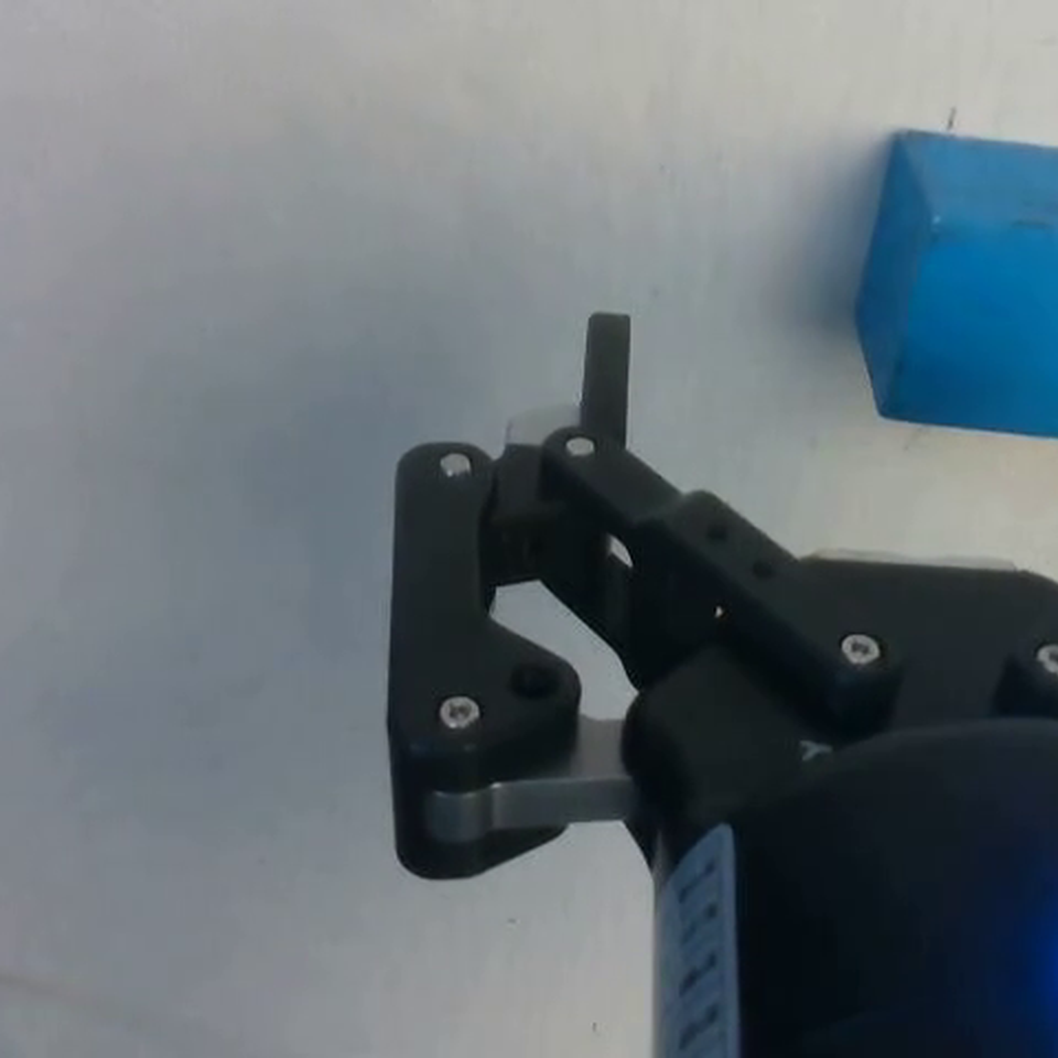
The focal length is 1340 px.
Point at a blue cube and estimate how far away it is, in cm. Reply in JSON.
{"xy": [1012, 254], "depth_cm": 27.5}
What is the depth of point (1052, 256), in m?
0.28
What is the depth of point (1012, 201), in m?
0.28
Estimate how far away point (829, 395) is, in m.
0.35
